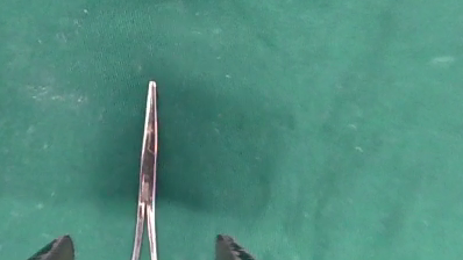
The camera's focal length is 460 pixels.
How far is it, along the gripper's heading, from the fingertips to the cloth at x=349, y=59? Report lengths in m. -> 0.036 m
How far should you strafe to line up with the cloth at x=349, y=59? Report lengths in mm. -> right by 64 mm
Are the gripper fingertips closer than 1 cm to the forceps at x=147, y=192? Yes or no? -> no
